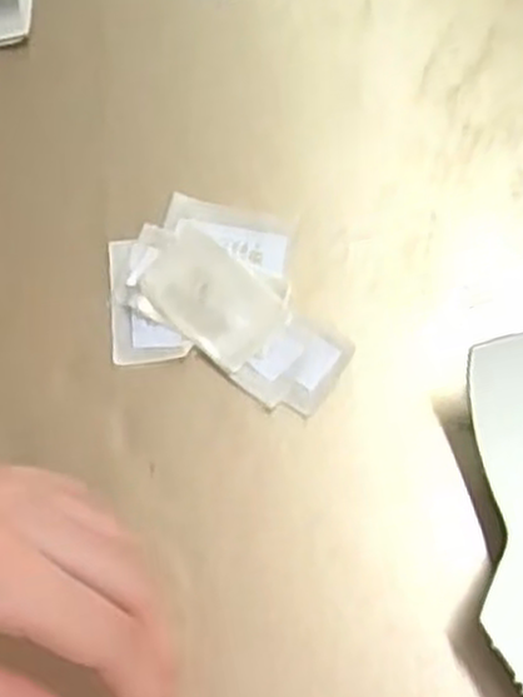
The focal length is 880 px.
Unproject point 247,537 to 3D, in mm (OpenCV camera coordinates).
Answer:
(-5, 70, 320)

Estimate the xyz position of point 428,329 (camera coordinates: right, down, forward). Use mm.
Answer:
(66, -7, 347)

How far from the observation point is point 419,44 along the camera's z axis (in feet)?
1.288

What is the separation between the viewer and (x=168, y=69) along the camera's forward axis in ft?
1.305

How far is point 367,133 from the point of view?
377 millimetres

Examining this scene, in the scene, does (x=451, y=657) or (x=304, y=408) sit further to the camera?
(x=304, y=408)

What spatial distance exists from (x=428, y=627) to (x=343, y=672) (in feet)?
0.113

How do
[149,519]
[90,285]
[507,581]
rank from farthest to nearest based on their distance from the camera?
[90,285], [149,519], [507,581]

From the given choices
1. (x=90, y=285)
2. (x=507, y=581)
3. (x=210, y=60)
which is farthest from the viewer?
(x=210, y=60)

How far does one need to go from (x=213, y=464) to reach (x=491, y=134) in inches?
7.22

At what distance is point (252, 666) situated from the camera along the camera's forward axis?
0.987 feet

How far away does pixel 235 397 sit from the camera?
0.341m

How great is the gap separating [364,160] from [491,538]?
16.5 cm

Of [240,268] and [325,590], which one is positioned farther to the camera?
[240,268]

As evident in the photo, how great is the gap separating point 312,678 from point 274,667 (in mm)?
14

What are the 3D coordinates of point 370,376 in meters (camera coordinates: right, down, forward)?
(0.043, 0.011, 0.342)

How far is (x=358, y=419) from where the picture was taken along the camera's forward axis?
0.336 metres

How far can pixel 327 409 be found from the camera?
0.338 meters

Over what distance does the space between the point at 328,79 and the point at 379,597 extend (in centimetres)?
21.9

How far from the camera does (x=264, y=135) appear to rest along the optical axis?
14.88 inches

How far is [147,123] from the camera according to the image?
1.264 feet

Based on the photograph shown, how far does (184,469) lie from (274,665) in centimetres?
8.0

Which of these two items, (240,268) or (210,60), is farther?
(210,60)
